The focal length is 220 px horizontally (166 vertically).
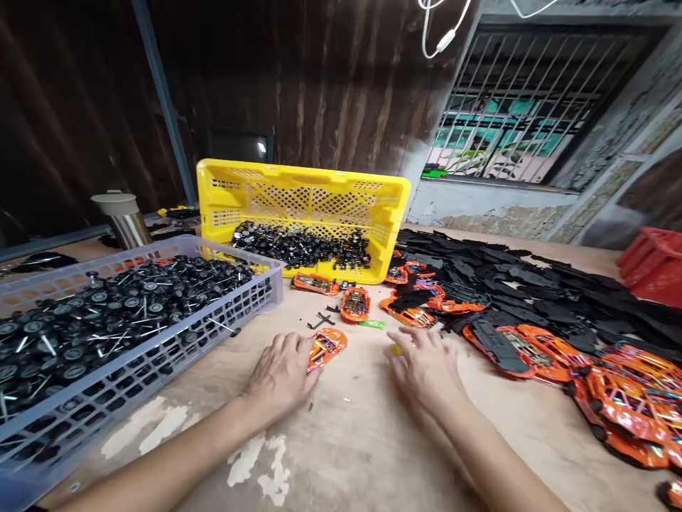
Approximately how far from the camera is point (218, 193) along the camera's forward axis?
644 mm

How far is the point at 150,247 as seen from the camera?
0.570 metres

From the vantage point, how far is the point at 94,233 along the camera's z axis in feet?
3.553

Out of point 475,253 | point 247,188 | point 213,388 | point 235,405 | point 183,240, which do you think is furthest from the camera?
point 475,253

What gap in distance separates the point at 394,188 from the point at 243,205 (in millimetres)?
549

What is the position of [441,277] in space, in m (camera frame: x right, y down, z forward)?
(0.337, 0.097, 0.759)

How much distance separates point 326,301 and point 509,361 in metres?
0.415

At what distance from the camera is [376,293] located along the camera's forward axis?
26.27 inches

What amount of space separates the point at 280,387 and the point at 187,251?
0.579m

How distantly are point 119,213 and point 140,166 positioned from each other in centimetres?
433.2

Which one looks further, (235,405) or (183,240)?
(183,240)

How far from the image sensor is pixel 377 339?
0.472 m

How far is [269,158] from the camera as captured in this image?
4031 millimetres

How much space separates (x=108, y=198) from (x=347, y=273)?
2.559 ft

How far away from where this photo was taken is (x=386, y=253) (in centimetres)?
66.3

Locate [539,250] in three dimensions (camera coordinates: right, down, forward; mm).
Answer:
(1349, -50, 1549)

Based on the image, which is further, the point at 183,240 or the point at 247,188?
the point at 247,188

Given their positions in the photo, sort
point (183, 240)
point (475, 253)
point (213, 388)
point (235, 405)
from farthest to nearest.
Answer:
1. point (475, 253)
2. point (183, 240)
3. point (213, 388)
4. point (235, 405)

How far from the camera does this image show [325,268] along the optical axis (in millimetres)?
742

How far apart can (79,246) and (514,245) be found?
2.445m

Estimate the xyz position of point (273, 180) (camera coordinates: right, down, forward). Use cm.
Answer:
(-23.4, -34.8, 74.9)

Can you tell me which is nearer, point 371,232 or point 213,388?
point 213,388

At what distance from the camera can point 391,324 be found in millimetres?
531
